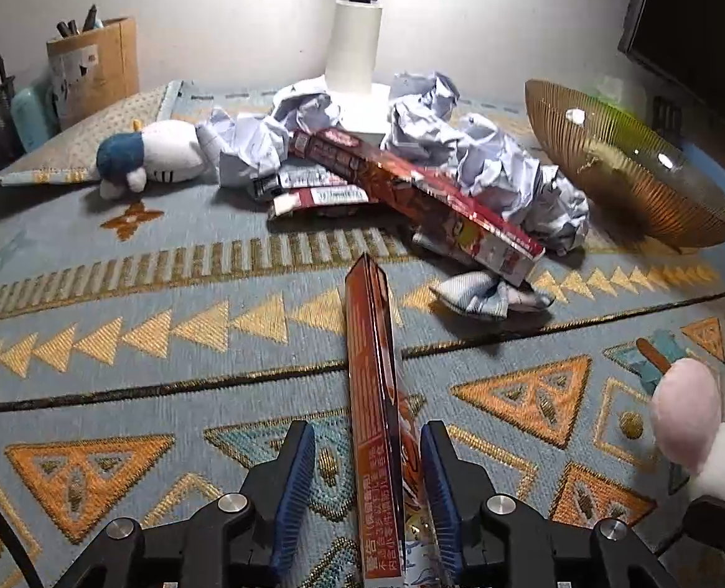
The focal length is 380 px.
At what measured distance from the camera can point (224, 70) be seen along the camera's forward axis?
361mm

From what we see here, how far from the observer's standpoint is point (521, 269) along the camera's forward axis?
0.174 metres

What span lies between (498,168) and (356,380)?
13.6 centimetres

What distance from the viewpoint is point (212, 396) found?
0.454 ft

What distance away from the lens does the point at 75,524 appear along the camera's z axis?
0.091 meters

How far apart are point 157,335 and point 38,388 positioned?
0.067 m

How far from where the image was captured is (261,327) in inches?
6.50

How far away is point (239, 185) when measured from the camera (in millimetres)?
227

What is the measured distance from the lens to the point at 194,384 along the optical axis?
0.463ft

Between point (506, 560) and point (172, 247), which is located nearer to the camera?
point (506, 560)

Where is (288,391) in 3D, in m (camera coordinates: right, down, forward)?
(-0.029, 0.038, 0.145)

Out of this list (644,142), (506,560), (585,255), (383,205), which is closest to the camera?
(506,560)

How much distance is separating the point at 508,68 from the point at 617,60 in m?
0.219

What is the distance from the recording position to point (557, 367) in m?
0.170

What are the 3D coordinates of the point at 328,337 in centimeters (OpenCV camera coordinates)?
(-1.5, 1.9, 16.6)

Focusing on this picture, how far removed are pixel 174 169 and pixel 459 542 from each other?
0.252 metres

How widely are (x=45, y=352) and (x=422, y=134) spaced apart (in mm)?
265

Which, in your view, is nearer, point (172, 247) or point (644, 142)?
point (172, 247)

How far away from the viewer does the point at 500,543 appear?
63 millimetres

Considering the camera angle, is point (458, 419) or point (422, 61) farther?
point (422, 61)

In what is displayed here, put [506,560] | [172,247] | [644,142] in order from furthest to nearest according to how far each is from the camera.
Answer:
[644,142] → [172,247] → [506,560]

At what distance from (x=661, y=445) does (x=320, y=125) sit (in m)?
0.270

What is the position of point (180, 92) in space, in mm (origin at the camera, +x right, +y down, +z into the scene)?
(-197, -227, 345)
